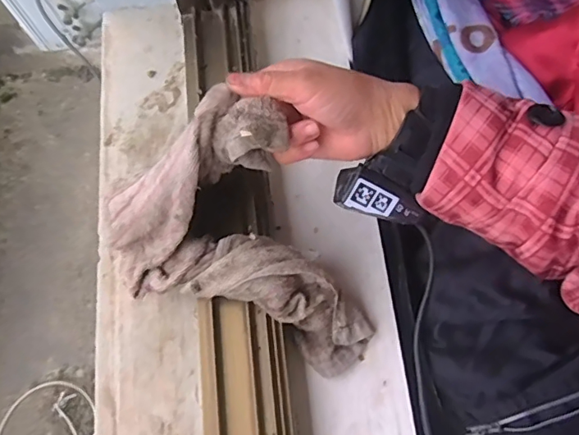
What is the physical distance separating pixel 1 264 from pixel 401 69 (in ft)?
4.55

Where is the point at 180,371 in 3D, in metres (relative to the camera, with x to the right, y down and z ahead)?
(-0.101, 0.141, 0.460)

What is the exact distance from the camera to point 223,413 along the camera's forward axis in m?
0.42

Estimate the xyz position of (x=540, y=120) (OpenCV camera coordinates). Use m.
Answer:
(0.167, -0.065, 0.332)

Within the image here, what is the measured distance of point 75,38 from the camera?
1.19m

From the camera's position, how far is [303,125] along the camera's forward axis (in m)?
0.35

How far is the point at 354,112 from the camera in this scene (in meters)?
0.34

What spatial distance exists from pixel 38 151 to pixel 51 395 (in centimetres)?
74.6

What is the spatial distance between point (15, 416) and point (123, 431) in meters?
1.09

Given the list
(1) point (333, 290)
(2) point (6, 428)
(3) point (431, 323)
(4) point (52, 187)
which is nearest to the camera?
(1) point (333, 290)

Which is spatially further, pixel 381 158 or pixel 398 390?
pixel 398 390

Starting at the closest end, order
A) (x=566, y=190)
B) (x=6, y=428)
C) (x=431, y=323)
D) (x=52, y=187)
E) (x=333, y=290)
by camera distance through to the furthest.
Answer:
(x=566, y=190), (x=333, y=290), (x=431, y=323), (x=6, y=428), (x=52, y=187)

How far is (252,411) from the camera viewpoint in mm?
417

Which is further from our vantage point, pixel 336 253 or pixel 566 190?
pixel 336 253

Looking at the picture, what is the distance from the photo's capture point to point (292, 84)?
337 mm

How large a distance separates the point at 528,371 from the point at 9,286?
1456 mm

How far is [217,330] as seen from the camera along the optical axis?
443mm

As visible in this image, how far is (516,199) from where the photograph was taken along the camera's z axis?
33.7cm

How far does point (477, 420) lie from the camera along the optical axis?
0.46m

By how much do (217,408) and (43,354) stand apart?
3.783 ft

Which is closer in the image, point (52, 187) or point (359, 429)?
point (359, 429)

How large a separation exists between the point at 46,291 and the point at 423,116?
1.36 m

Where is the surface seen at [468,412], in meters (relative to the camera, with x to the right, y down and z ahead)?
(0.167, 0.182, 0.466)
